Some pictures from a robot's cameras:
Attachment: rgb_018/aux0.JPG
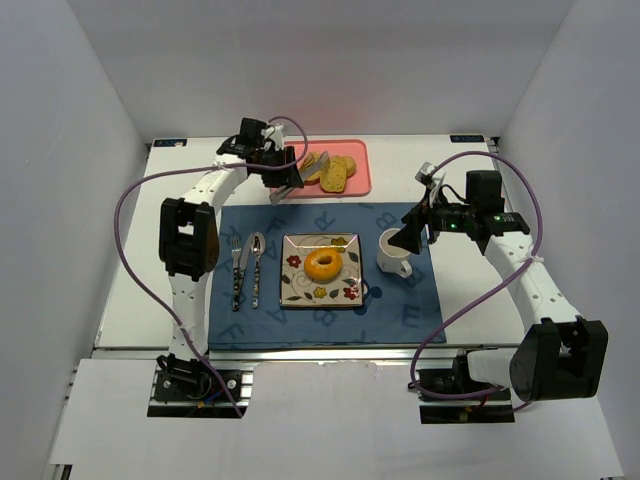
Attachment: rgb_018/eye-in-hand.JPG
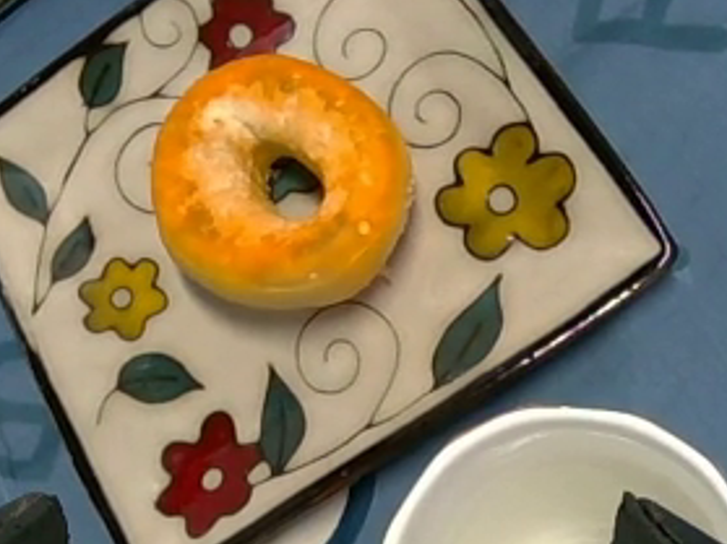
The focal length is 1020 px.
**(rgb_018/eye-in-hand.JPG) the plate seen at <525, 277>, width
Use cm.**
Approximately 21.4cm.

